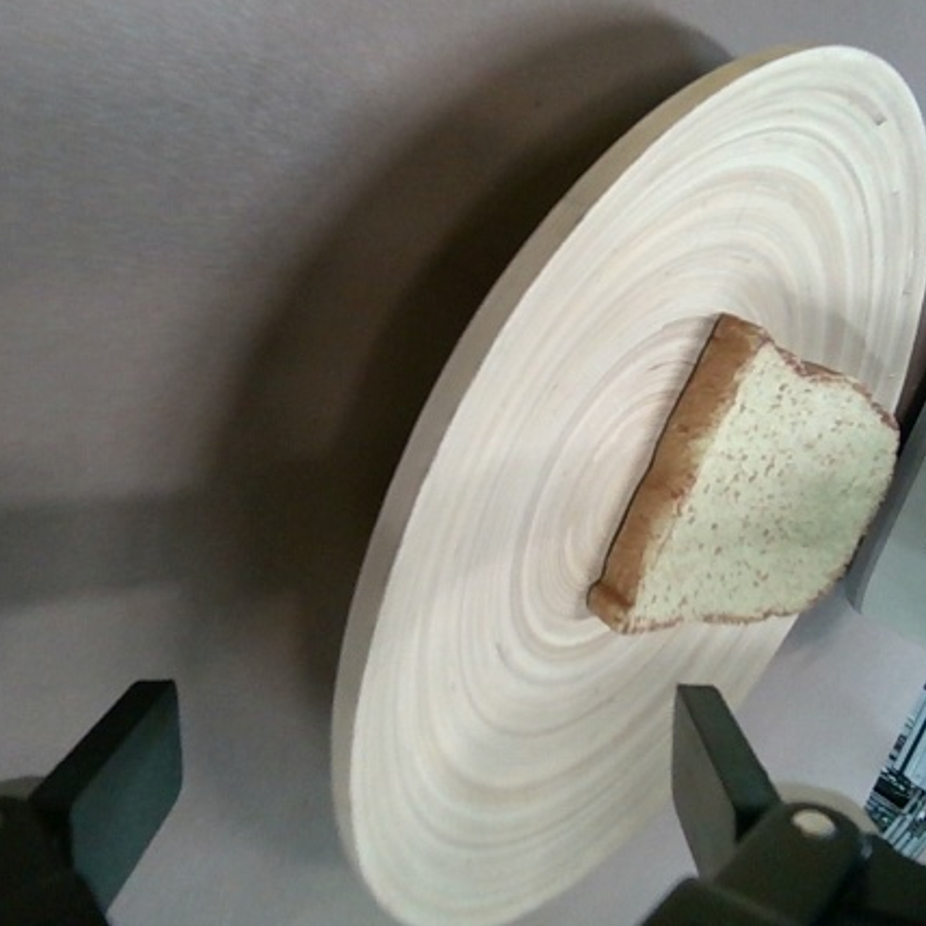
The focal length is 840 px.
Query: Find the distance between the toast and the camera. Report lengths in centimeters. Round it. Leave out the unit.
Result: 32
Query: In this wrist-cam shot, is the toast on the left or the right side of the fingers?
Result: right
